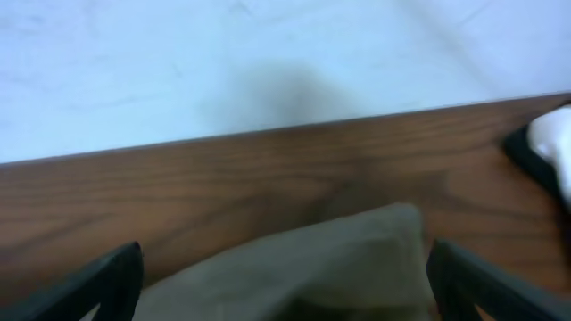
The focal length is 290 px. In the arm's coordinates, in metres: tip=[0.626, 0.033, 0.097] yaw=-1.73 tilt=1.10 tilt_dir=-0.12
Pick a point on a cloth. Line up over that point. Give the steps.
Cloth: pixel (335, 268)
Going straight down, the gripper lands: below the picture
Gap right in the picture ≈ 0.028 m
Gap up in the picture ≈ 0.030 m
Picture right, in the arm's axes = (cos(yaw), sin(yaw)) = (cos(-1.73), sin(-1.73)) = (-0.159, -0.987)
Picture up, in the arm's axes = (-sin(yaw), cos(yaw)) = (0.987, -0.159)
Move = gap right × picture right + gap up × picture up = 0.028 × (-0.159, -0.987) + 0.030 × (0.987, -0.159) = (0.025, -0.032) m
New position = tip + move = (0.626, 0.033) + (0.025, -0.032) = (0.651, 0.001) m
Length of the move = √(0.025² + (-0.032)²) = 0.041 m
Lined up before the move (within 0.02 m)? 0.041 ≥ 0.02, so no
